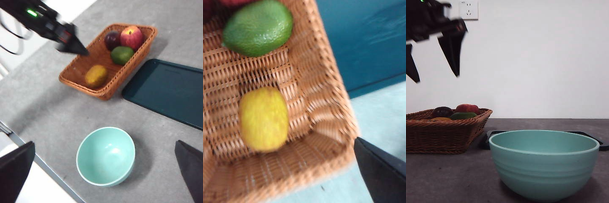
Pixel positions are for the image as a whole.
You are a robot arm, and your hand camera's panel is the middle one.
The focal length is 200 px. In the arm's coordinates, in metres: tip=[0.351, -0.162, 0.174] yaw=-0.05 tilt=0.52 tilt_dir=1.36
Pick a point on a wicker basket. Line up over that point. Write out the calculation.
Wicker basket: at (321, 99)
Spot straight below the gripper: (272, 137)
Offset right in the picture ~ 0.057 m
Offset up in the picture ~ 0.041 m
Picture right, in the arm's axes = (cos(yaw), sin(yaw)) = (cos(-0.05), sin(-0.05)) = (0.999, -0.050)
Picture up, in the arm's axes = (-sin(yaw), cos(yaw)) = (0.050, 0.999)
Move = offset right * picture right + offset up * picture up = 0.057 * (0.999, -0.050) + 0.041 * (0.050, 0.999) = (0.059, 0.038) m
Goal = tip + move = (0.351, -0.162) + (0.059, 0.038) = (0.410, -0.124) m
Length of the move = sqrt(0.059**2 + 0.038**2) = 0.070 m
Lined up before the move (within 0.02 m)? 0.070 >= 0.02, so no
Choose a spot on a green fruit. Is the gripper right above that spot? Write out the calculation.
Green fruit: at (257, 27)
Spot straight below the gripper: (272, 137)
Offset right in the picture ~ -0.016 m
Offset up in the picture ~ 0.113 m
Picture right, in the arm's axes = (cos(yaw), sin(yaw)) = (cos(-0.05), sin(-0.05)) = (0.999, -0.050)
Picture up, in the arm's axes = (-sin(yaw), cos(yaw)) = (0.050, 0.999)
Move = offset right * picture right + offset up * picture up = -0.016 * (0.999, -0.050) + 0.113 * (0.050, 0.999) = (-0.010, 0.114) m
Goal = tip + move = (0.351, -0.162) + (-0.010, 0.114) = (0.341, -0.048) m
Length of the move = sqrt((-0.010)**2 + 0.114**2) = 0.114 m
Lined up (within 0.02 m)? 0.114 >= 0.02, so no
